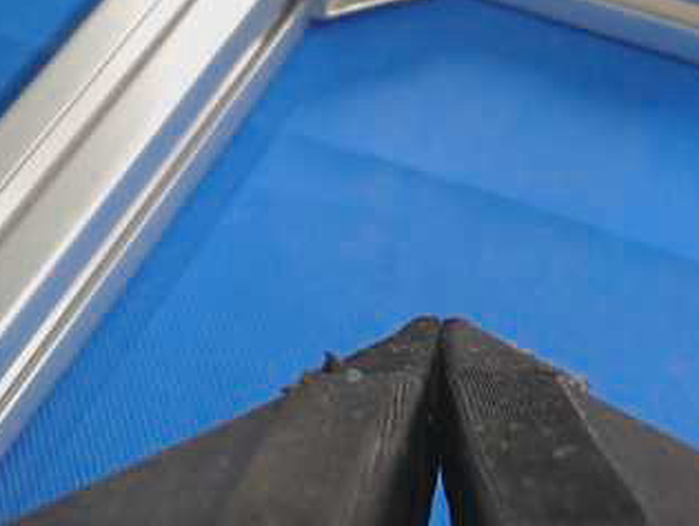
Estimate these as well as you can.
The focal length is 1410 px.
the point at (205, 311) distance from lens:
0.252 m
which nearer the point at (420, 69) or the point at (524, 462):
the point at (524, 462)
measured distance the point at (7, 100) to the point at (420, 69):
0.083 m
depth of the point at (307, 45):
0.297 m
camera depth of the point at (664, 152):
0.280 m
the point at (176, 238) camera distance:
0.263 m
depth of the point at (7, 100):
0.286 m
